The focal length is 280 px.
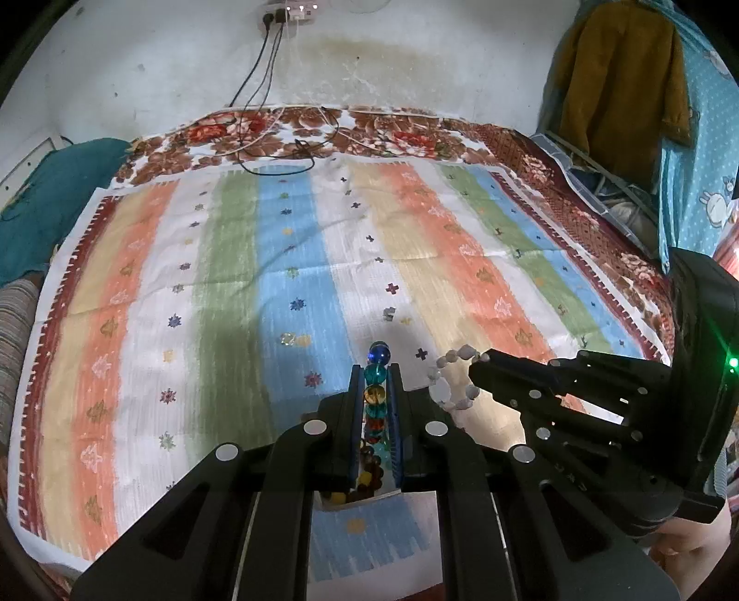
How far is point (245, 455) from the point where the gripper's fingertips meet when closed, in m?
0.08

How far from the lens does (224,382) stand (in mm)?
293

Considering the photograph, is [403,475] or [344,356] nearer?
[403,475]

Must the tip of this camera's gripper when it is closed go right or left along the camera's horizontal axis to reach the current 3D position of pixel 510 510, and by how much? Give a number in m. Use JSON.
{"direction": "right", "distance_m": 0.034}

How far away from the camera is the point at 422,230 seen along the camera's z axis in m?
0.54

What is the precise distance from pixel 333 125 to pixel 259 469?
3.100ft

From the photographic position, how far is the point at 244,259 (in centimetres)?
42.5

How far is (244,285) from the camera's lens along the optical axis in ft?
1.29

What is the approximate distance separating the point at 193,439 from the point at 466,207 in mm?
706

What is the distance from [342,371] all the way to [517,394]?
0.774 feet

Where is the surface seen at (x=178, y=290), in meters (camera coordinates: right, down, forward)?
(-0.300, -0.022, 0.359)

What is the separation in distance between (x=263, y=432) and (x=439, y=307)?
0.984ft

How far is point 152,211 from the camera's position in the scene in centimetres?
46.3

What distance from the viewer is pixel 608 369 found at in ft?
0.41

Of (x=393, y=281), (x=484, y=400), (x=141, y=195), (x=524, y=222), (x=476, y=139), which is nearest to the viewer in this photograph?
(x=484, y=400)

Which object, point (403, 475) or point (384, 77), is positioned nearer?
point (403, 475)

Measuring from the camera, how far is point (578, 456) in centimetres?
8.6

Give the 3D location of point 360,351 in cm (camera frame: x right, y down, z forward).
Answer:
(-1.8, 5.8, 35.7)

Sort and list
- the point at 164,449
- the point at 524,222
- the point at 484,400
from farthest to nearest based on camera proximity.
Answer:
1. the point at 524,222
2. the point at 484,400
3. the point at 164,449

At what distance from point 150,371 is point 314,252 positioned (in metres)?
0.31

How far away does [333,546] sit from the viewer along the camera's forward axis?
0.20 meters

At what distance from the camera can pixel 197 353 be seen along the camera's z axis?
0.31 m

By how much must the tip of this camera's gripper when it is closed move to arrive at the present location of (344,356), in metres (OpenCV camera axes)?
(-0.037, 0.029, 0.219)

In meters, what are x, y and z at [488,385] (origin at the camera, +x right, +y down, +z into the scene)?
(0.067, 0.047, 0.153)

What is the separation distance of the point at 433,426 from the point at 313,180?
0.63m

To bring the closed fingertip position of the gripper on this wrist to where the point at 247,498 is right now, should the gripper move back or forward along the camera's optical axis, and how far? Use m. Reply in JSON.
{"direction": "back", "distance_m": 0.074}

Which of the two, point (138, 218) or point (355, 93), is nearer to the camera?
point (138, 218)
